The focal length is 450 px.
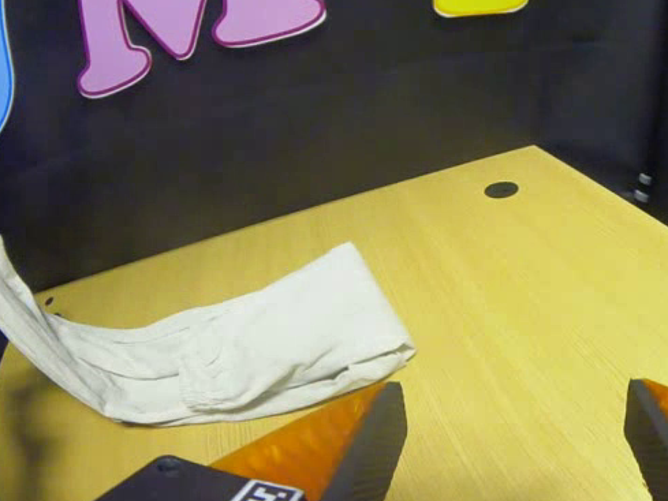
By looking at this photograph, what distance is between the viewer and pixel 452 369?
0.399 meters

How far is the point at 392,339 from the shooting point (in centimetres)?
42.0

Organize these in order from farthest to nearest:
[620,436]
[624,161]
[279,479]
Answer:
[624,161] > [620,436] > [279,479]

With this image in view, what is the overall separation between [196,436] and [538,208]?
1.846ft

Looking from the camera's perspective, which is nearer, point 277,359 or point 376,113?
point 277,359

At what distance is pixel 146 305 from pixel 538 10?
819mm

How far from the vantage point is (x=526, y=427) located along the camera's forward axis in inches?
12.42

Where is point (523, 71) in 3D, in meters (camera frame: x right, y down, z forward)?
(0.298, -0.341, 0.619)

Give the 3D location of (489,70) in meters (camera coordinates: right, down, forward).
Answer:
(0.232, -0.329, 0.612)

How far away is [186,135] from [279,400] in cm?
43.1

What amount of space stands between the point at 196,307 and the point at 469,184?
48.3 centimetres

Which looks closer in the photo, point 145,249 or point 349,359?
point 349,359

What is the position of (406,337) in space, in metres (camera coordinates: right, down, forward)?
(0.068, 0.099, 0.425)

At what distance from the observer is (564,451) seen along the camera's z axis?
0.283 metres

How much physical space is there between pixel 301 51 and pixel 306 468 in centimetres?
57.8

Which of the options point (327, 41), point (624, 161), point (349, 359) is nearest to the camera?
point (349, 359)

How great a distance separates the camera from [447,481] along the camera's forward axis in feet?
0.989

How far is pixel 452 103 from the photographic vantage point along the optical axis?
2.130 ft

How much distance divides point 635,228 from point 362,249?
0.379m

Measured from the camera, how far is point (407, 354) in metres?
0.423

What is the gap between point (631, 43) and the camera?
0.553 metres

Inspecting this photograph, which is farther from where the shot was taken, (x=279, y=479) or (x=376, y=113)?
(x=376, y=113)

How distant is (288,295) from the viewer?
49.8 cm
